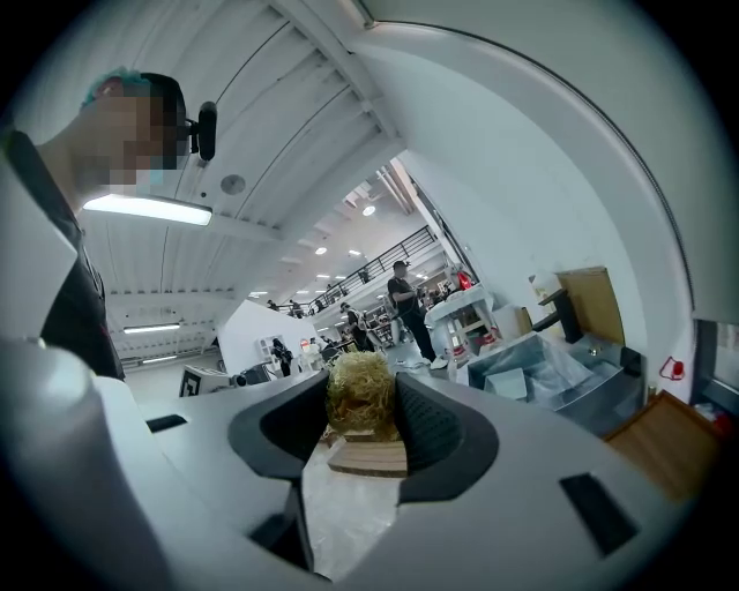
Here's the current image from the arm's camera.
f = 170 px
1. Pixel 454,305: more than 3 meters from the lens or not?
no
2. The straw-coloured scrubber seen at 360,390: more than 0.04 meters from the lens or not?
yes
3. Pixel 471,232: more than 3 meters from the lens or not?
no
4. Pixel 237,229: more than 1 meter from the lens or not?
yes
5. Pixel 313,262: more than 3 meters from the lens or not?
yes
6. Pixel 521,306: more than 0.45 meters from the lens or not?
yes
